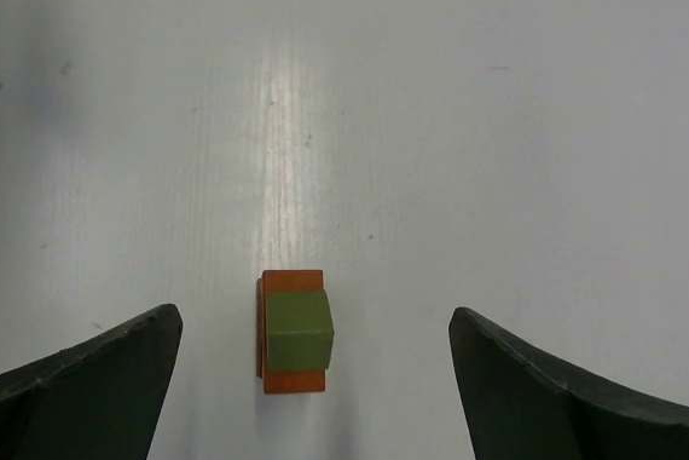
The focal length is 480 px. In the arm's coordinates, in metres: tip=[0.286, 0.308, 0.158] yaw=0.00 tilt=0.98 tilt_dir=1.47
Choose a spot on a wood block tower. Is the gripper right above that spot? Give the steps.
Wood block tower: at (295, 346)
Spot straight below the gripper: (294, 313)
Error right in the picture ≈ 0.000 m
Error up in the picture ≈ -0.015 m
Picture right, in the arm's axes = (cos(yaw), sin(yaw)) = (cos(0.00), sin(0.00)) = (1.000, 0.000)
Picture up, in the arm's axes = (-sin(yaw), cos(yaw)) = (0.000, 1.000)
Move = error right × picture right + error up × picture up = 0.000 × (1.000, 0.000) + (-0.015) × (0.000, 1.000) = (0.000, -0.015) m
New position = tip + move = (0.286, 0.308) + (0.000, -0.015) = (0.286, 0.293) m
Length of the move = √(0.000² + (-0.015)²) = 0.015 m
Lined up (within 0.02 m)? 0.015 < 0.02, so yes
